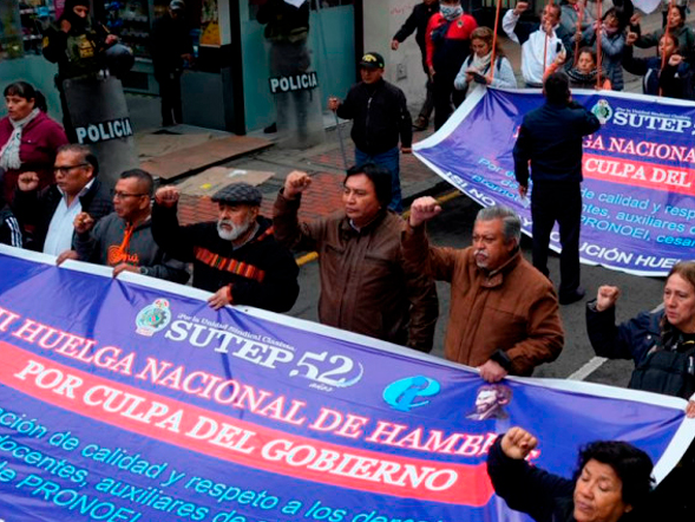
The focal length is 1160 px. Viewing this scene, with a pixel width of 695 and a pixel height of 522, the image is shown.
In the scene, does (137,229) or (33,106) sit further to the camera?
(33,106)

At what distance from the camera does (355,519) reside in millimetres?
4710

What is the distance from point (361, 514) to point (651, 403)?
1.27 metres

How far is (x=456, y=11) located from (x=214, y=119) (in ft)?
11.3

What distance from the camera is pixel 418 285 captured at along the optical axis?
19.1 ft

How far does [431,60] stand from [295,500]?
393 inches

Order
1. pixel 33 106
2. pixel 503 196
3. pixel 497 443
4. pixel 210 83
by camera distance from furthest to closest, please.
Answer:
1. pixel 210 83
2. pixel 503 196
3. pixel 33 106
4. pixel 497 443

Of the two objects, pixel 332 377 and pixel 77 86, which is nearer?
pixel 332 377

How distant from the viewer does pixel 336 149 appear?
14452 mm

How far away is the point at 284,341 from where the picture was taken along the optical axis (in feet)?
18.4

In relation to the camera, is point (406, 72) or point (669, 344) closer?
point (669, 344)

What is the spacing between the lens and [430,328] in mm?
5972

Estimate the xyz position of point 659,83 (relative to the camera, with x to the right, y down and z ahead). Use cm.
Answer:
(319, -182, 1186)

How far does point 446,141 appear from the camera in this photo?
37.4ft

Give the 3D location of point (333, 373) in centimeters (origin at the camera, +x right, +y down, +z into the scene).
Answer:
(-7, 53, 545)

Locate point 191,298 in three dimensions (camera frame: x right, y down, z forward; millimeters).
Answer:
(-790, 188, 5903)

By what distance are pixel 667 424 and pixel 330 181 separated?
8.46m

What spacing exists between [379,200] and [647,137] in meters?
5.50

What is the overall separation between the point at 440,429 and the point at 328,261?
1.31 metres

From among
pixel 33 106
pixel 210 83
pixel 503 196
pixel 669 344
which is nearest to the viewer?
pixel 669 344

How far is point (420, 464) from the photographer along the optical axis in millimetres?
4947

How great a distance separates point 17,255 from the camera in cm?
657

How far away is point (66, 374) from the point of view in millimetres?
5773
